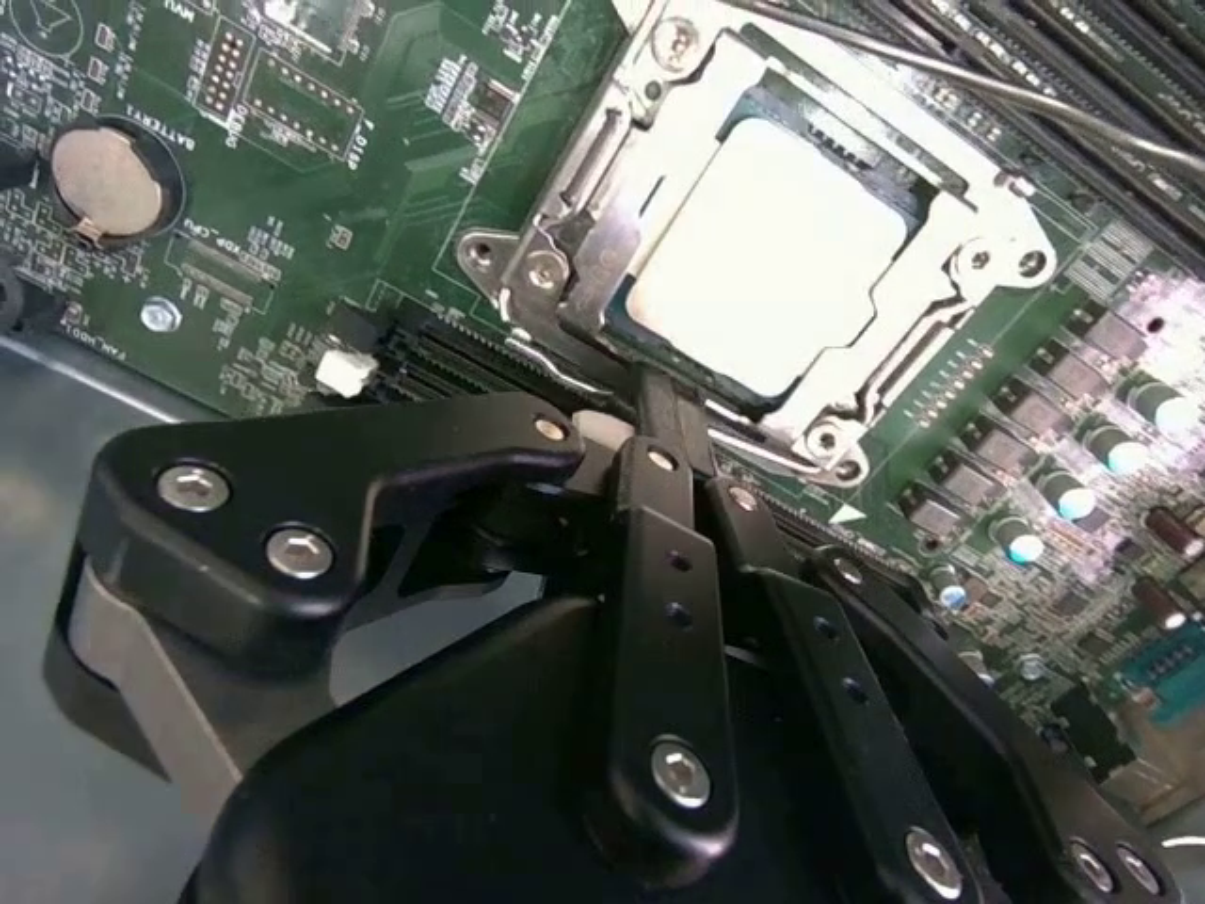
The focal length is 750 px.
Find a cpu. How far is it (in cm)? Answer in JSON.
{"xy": [763, 255], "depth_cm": 14.1}
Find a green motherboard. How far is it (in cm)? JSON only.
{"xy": [304, 170], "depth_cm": 14.3}
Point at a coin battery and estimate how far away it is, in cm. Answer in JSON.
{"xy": [113, 179], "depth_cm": 13.9}
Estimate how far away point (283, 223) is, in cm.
14.8
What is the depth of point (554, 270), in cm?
14.5
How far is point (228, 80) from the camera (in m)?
0.14
